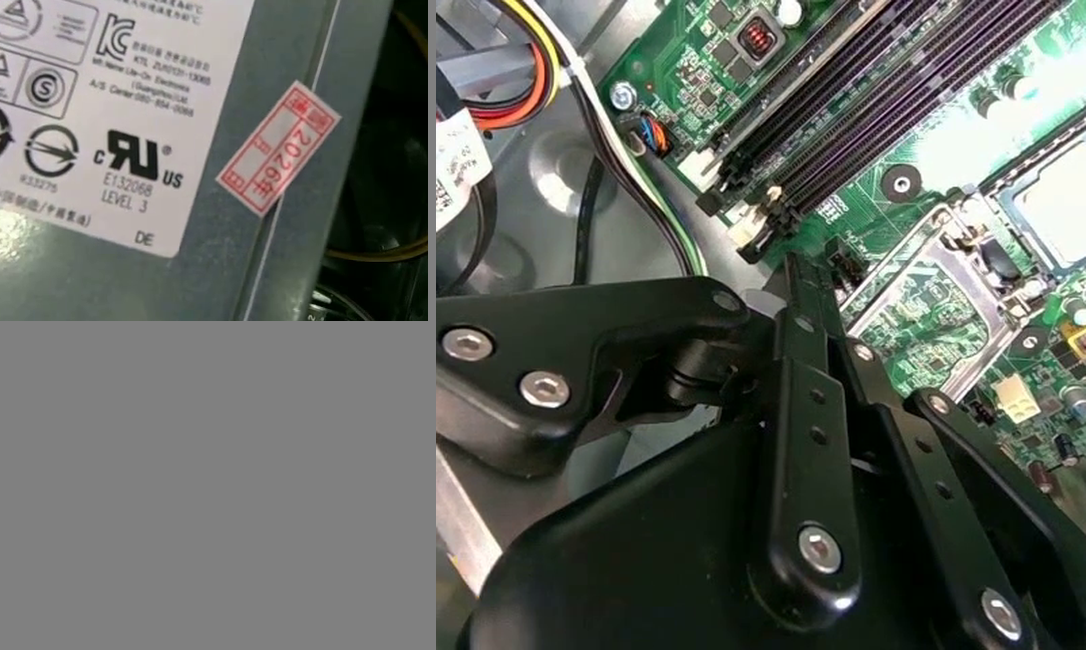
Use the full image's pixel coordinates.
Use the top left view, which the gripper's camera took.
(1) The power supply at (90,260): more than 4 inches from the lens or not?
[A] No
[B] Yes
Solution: A
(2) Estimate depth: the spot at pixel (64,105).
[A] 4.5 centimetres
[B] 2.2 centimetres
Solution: A
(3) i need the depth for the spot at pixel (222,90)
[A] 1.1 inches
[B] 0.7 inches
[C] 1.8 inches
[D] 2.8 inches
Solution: C
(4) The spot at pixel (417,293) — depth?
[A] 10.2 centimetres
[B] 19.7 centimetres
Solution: B
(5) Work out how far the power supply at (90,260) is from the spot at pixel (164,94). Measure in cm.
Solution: 2.0 centimetres
